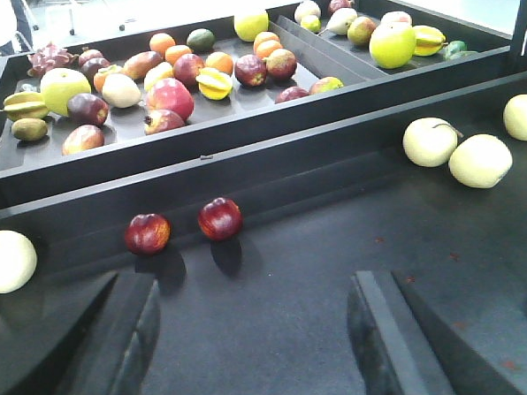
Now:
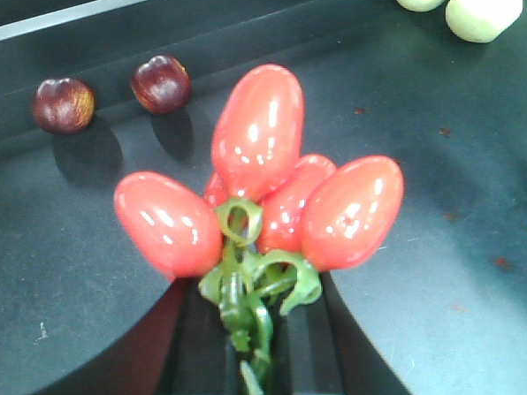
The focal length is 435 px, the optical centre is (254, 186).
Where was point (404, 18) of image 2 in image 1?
[417, 171]
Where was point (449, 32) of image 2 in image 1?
[455, 180]
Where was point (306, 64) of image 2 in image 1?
[335, 206]
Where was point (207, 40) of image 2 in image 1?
[258, 189]
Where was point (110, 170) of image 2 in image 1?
[175, 282]
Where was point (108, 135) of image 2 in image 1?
[177, 257]
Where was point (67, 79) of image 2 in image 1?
[152, 214]
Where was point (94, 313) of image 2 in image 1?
[150, 392]
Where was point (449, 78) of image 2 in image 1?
[457, 215]
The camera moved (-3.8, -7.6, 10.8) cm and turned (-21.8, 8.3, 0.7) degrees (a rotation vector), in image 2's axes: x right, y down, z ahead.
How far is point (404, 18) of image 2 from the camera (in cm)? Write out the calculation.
Match in image 1: (417, 171)
Lens distortion: small
Without the rotation = (417, 171) rotated by (21.8, -8.3, -0.7) degrees = (358, -3)
Parallax in x = 358 - 404 = -46 px
Pixels from centre = 358 - 254 = 104 px
Depth = (focal length × move right - pixels from centre × move ahead) / parallax = (435 × (-3.8) - 104 × 10.8) / (-46) = (-1653 - 1123.2) / (-46) = -2776.2 / (-46) = 60.4 cm
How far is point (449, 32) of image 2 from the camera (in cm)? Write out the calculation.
Match in image 1: (455, 180)
Lens distortion: small
Without the rotation = (455, 180) rotated by (21.8, -8.3, -0.7) degrees = (394, 8)
Parallax in x = 394 - 449 = -55 px
Pixels from centre = 394 - 254 = 140 px
Depth = (focal length × move right - pixels from centre × move ahead) / parallax = (435 × (-3.8) - 140 × 10.8) / (-55) = (-1653 - 1512) / (-55) = -3165 / (-55) = 57.5 cm
